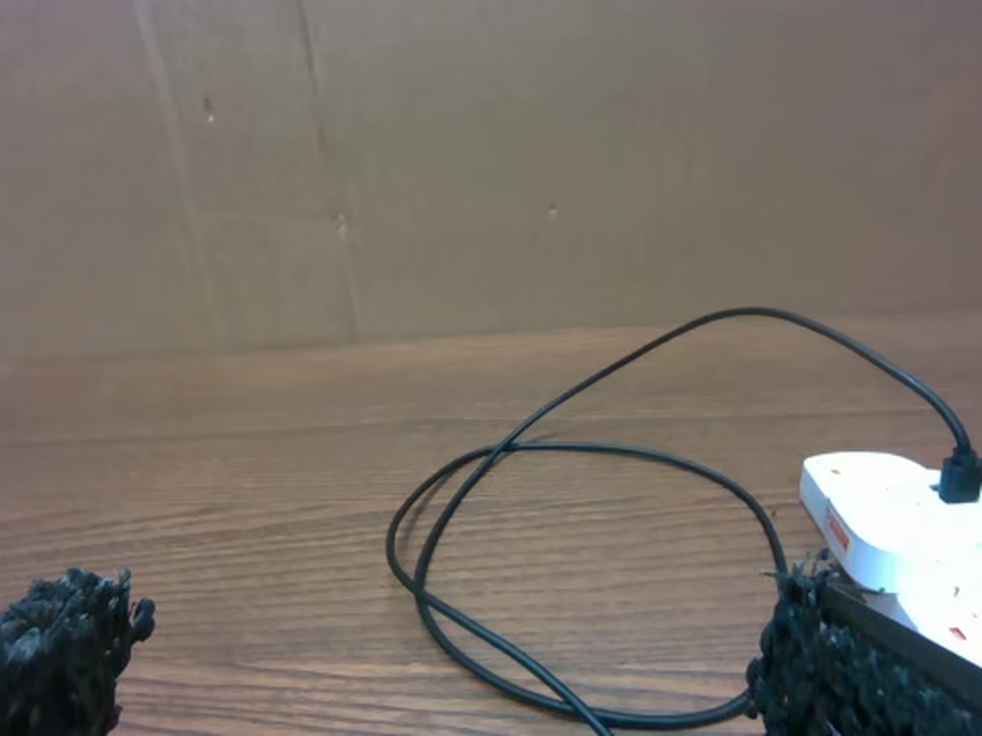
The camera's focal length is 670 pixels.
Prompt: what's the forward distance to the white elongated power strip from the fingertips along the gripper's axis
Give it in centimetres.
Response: 14.2

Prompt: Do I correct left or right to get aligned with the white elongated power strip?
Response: right

